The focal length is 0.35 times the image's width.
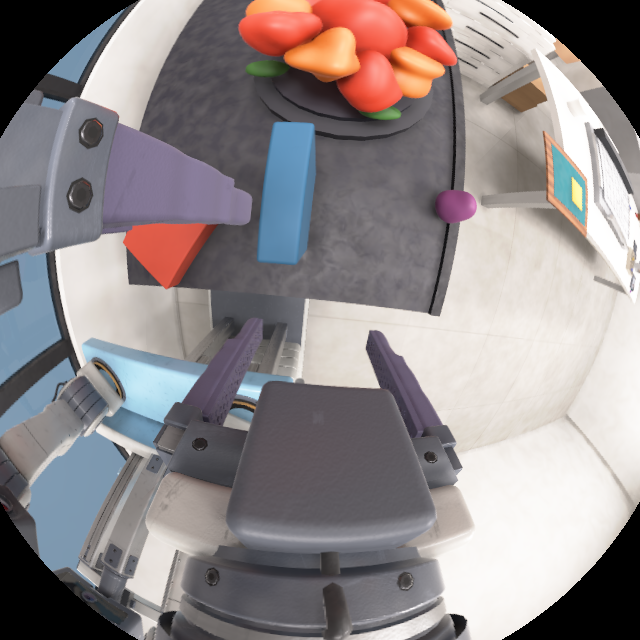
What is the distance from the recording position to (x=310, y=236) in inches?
18.14

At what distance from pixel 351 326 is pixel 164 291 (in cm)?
125.1

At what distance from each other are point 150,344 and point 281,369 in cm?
87.3

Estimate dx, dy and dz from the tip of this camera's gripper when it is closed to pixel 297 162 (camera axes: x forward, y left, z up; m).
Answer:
(0.036, 0.022, 0.187)

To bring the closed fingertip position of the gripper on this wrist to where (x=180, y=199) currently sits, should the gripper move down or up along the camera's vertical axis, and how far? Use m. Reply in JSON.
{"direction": "up", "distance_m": 0.040}

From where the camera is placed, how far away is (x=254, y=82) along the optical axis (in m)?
0.283

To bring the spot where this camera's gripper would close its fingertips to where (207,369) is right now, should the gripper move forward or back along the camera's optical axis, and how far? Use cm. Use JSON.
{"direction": "back", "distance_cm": 7.2}

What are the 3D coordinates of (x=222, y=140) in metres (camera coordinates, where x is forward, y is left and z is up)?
(0.362, 0.228, 0.419)

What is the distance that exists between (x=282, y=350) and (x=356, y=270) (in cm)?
65.5

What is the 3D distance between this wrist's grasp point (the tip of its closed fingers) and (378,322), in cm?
129.9

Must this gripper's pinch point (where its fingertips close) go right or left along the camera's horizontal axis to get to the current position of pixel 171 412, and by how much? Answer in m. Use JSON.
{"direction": "left", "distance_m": 0.051}

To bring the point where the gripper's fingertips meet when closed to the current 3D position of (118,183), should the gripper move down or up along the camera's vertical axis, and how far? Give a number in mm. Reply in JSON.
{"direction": "up", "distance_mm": 33}

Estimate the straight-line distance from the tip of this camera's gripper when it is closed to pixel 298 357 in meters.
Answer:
0.951

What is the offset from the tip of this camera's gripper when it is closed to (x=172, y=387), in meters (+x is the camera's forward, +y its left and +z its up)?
(0.165, 0.269, -0.114)

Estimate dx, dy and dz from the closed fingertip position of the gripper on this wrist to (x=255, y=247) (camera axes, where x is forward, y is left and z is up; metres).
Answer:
(0.299, 0.142, 0.174)

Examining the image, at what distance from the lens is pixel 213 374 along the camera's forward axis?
93 millimetres

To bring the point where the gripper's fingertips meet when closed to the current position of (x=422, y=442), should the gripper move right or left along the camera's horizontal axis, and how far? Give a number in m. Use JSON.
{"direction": "right", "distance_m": 0.036}

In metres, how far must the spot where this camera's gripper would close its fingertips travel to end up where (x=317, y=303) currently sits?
1.194

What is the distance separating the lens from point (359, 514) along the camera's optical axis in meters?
0.022

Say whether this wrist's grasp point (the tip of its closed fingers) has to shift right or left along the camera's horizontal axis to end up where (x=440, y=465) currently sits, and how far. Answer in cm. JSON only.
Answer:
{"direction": "right", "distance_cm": 3.9}
